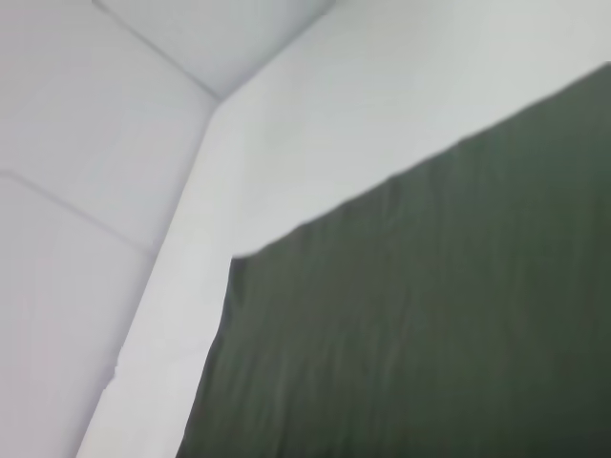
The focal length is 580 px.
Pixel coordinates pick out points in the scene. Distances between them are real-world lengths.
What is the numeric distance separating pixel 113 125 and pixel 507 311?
867 millimetres

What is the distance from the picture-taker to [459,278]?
43.9 centimetres

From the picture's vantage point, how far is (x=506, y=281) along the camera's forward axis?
403mm

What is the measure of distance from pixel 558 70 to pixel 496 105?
0.187 ft

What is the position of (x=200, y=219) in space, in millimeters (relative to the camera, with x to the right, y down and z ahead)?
(-184, -18, 956)

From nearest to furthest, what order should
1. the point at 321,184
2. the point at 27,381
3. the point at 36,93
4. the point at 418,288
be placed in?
the point at 418,288
the point at 321,184
the point at 27,381
the point at 36,93

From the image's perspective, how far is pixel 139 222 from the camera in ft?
3.430

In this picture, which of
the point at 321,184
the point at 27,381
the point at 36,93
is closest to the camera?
the point at 321,184

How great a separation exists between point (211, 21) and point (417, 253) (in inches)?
29.37

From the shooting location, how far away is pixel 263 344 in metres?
0.602

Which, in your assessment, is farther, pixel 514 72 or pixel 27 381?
pixel 27 381

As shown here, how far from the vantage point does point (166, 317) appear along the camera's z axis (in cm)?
85.4

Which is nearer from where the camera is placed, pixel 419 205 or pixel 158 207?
pixel 419 205

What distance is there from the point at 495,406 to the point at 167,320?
1.918ft

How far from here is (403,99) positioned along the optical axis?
639 millimetres

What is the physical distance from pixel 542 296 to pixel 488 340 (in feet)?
0.151

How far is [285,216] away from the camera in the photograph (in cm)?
72.1

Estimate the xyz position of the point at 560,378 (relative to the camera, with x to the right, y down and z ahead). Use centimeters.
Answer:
(14.4, 8.5, 33.7)

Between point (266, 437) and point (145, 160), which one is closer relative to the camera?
point (266, 437)

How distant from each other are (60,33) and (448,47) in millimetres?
737

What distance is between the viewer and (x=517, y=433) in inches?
13.38

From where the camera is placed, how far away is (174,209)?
1096 millimetres

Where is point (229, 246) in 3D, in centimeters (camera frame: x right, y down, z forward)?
(-11.4, 2.2, 80.9)
